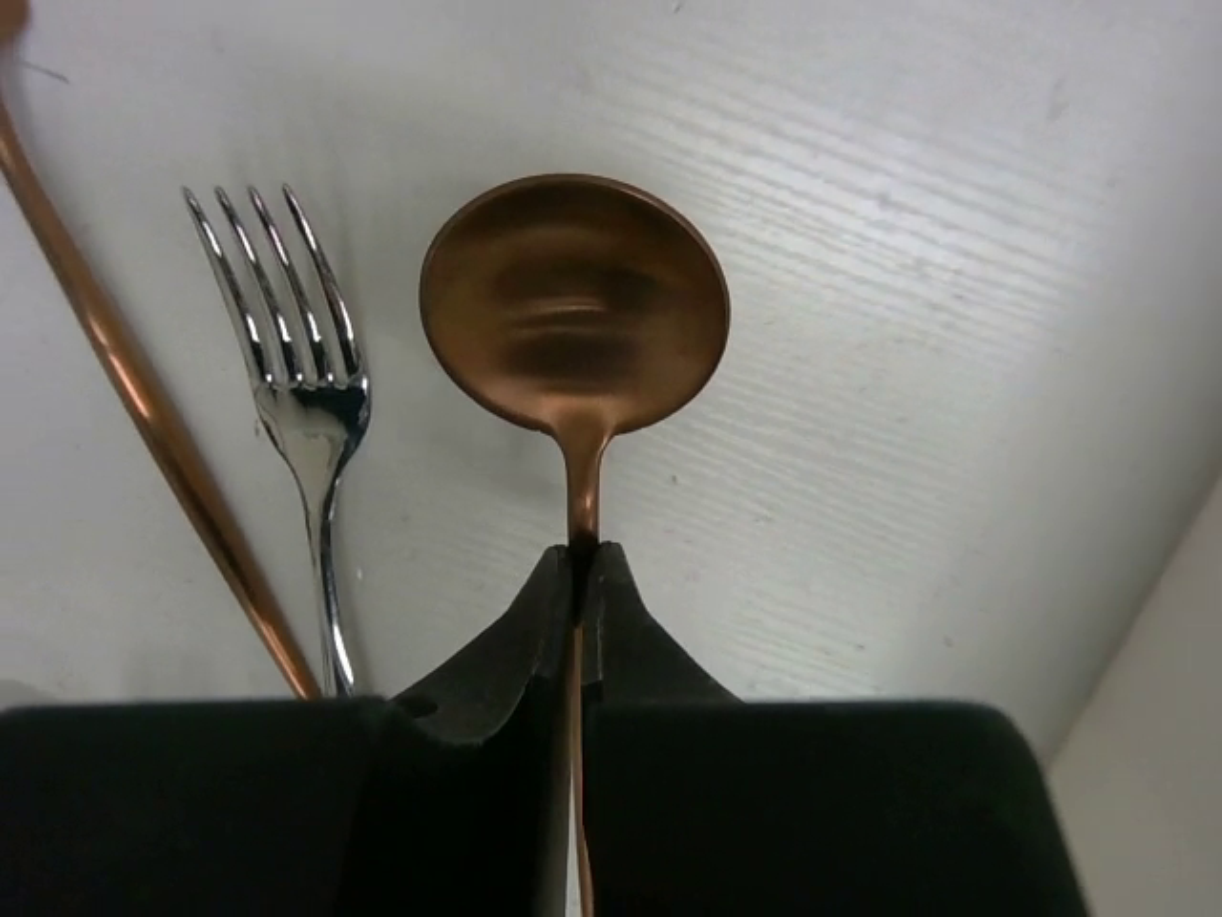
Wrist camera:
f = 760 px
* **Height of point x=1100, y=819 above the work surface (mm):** 27
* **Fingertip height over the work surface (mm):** 31
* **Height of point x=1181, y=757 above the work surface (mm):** 35
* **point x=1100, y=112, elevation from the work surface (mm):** 0
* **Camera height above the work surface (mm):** 167
